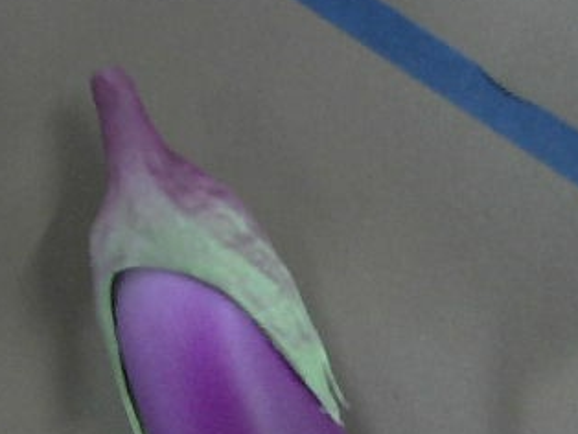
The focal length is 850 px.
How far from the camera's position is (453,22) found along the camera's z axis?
184 mm

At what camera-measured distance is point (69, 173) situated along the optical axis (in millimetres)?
187

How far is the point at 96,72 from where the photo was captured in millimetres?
185

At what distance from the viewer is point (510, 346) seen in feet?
0.62

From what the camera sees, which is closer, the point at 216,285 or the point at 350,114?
the point at 216,285

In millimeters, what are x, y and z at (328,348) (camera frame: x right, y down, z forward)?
(9, 29, 189)

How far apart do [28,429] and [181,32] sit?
0.312 feet

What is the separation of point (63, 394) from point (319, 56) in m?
0.09

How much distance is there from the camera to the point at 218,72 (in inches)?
7.29

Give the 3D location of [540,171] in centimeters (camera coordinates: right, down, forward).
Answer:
(5.3, -1.0, 18.5)

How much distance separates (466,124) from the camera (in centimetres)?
18.5

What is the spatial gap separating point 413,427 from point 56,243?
3.46 inches

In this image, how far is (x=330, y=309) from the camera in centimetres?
18.8

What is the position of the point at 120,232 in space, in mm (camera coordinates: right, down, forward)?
(-32, 3, 160)

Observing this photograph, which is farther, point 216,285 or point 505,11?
point 505,11

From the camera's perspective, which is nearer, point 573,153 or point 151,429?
point 151,429

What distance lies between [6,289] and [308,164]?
0.07 meters

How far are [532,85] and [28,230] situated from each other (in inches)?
4.51

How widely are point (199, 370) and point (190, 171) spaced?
4.1 centimetres

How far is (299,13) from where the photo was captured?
0.602 ft

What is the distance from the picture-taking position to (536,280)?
0.612ft
